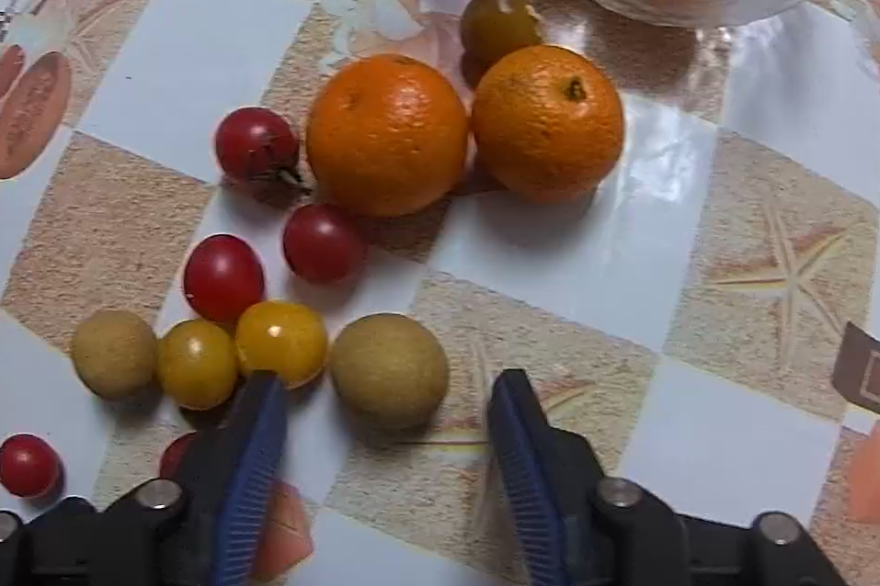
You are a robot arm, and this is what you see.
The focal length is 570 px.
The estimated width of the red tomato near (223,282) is 2.1 centimeters.
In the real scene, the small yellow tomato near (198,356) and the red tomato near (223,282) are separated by 1.9 centimeters, point to point.
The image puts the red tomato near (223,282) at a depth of 13.2 centimeters.
